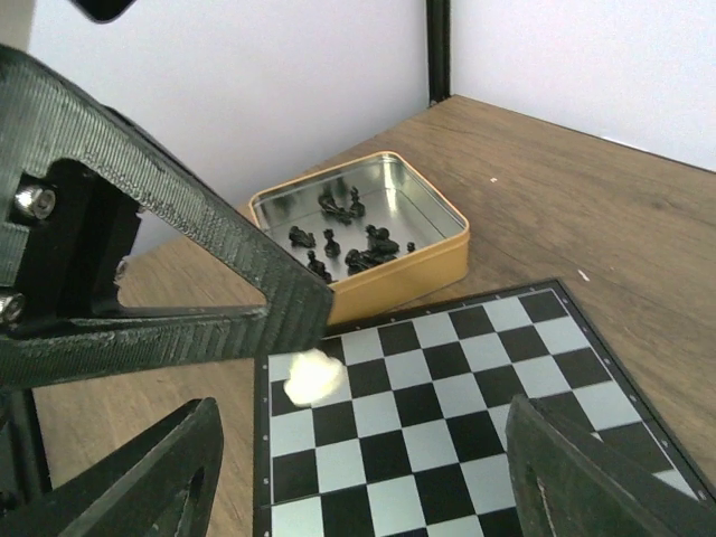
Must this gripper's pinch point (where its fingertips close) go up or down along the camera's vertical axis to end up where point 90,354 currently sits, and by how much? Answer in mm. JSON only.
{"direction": "up", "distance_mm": 17}

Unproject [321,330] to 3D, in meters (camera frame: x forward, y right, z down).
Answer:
(0.102, -0.008, 0.015)

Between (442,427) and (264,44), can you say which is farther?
(264,44)

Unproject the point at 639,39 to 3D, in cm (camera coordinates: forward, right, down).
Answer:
(51.1, 33.6, -27.1)

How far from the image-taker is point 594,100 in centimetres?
58.9

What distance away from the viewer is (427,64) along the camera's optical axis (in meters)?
0.766

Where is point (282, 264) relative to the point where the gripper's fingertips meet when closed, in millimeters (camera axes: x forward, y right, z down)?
(2, -18, -35)

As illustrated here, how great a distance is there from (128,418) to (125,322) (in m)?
0.333

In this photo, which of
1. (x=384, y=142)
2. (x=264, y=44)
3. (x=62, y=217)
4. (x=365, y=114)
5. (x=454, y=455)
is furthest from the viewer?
(x=365, y=114)

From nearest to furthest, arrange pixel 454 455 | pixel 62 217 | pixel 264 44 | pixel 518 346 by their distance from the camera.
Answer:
pixel 62 217
pixel 454 455
pixel 518 346
pixel 264 44

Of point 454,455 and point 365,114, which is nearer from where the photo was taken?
point 454,455

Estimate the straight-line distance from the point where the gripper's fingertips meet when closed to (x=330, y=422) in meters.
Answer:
0.241

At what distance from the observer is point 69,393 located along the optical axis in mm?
396

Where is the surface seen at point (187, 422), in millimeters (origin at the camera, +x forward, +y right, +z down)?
(78, -30, 28)

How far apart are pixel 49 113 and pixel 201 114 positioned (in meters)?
0.535

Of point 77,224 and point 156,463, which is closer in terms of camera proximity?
point 156,463

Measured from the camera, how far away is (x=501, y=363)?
13.26 inches

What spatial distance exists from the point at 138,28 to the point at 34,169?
0.501m

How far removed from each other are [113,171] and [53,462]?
374 millimetres

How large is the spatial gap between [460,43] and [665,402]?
623mm

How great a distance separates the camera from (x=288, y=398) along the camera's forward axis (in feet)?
1.120

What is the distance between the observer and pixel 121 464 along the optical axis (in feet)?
0.205

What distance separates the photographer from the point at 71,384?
1.323 feet

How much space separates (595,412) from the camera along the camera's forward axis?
0.981ft

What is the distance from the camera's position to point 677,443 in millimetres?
277

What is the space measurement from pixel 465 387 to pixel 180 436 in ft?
0.926

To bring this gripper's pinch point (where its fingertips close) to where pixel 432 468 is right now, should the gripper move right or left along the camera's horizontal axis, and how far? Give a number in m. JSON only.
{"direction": "right", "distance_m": 0.049}
